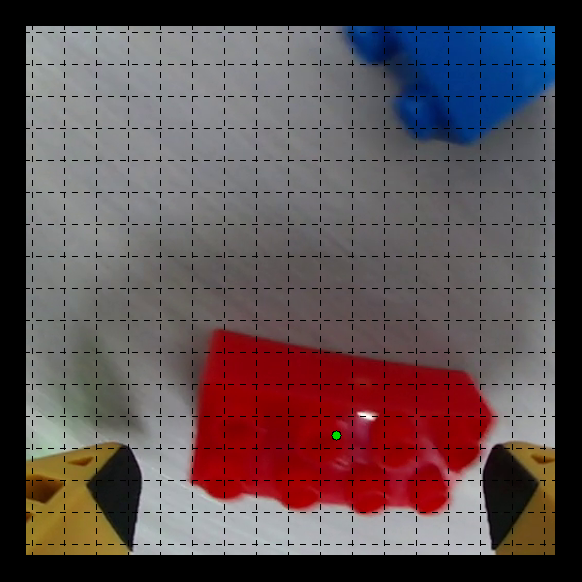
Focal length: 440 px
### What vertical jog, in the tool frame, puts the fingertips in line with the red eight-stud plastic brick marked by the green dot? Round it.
Nudge it 2 cm up.

